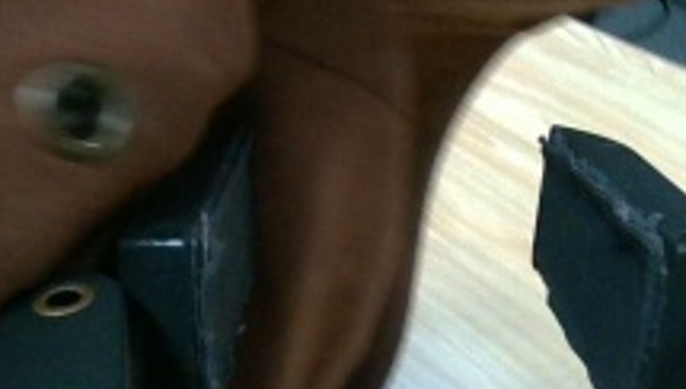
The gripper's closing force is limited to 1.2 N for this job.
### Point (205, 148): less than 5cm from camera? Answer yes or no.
No.

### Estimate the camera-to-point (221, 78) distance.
About 7.8cm.

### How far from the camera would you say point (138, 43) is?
About 7.1cm.

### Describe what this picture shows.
A blurry close-up shows brown material with a metal eyelet, next to dark angular pieces, above a pale wood-grain surface.

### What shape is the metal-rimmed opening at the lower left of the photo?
It is a round ring that looks oval from this angle.

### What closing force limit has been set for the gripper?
The closing force limit is 1.2 N.

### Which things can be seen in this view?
brown material, dark angular pieces, metal eyelets, light wood-grain surface

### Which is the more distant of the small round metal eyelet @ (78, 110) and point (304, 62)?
Point (304, 62).

